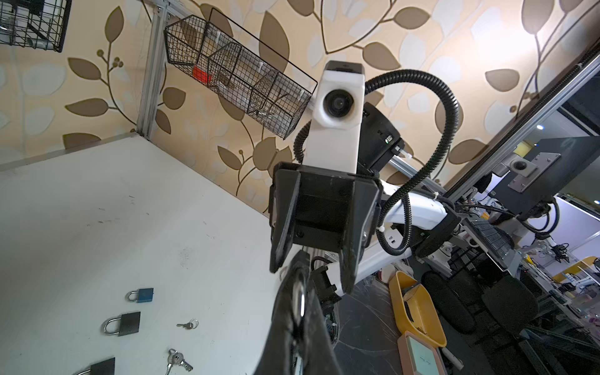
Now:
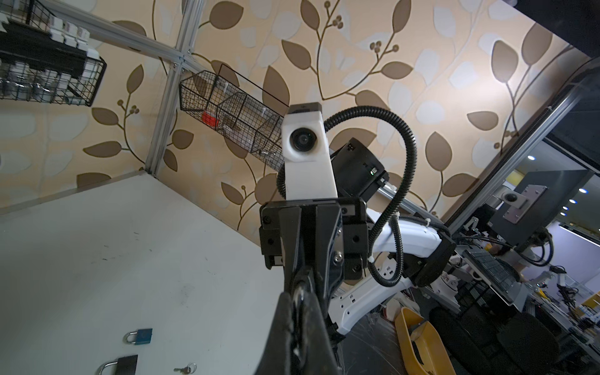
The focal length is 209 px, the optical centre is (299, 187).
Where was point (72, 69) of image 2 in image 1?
[30, 1]
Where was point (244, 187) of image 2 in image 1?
[242, 152]
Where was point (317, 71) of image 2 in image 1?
[321, 18]
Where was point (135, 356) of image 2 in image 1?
[138, 313]
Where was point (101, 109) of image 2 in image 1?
[79, 60]
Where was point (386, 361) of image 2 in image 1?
[378, 318]
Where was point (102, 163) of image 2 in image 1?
[88, 123]
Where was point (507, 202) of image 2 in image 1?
[515, 170]
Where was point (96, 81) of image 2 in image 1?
[62, 20]
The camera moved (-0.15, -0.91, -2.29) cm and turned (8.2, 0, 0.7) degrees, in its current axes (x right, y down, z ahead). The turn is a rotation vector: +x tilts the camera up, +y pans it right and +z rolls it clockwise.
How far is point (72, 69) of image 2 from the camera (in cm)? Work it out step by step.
Match in image 1: (30, 1)
Lens distortion: small, but non-square pixels can throw off triangulation
Depth by eye: about 32.5 cm
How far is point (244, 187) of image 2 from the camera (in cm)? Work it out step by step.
Match in image 1: (242, 152)
Lens distortion: small
Corrected for the turn = (242, 152) rotated by (-8.2, 0, -0.7) degrees = (243, 183)
Shift in y = 183 - 187 = -4 px, too small to triangulate
Depth by eye: about 80.9 cm
